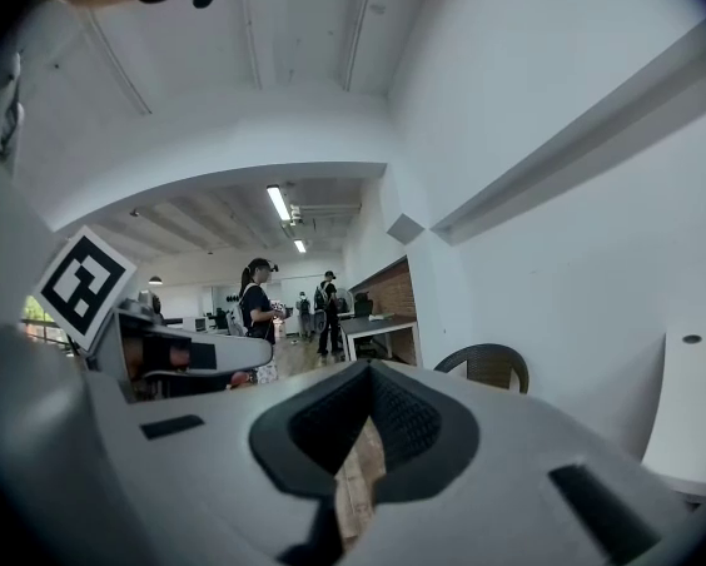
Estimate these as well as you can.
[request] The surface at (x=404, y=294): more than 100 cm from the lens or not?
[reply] yes
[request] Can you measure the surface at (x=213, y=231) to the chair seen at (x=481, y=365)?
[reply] 610 cm or so.
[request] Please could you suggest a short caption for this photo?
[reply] Gripper's view of a busy white-walled workspace
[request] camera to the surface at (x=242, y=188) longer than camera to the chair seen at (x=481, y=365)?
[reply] yes
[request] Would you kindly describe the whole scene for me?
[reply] This is a wide-angle view of a white-walled indoor room, with a gripper's pale body and dark jaws filling the foreground. Beyond a wide opening, people in dark tops stand near tables under bright ceiling lights. A dark chair back is visible on the right, and a black-and-white marker is on the left.
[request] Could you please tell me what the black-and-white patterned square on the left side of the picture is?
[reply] A printed fiducial marker
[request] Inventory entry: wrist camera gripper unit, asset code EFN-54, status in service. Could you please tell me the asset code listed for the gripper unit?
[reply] The asset code listed for the gripper unit is EFN-54.
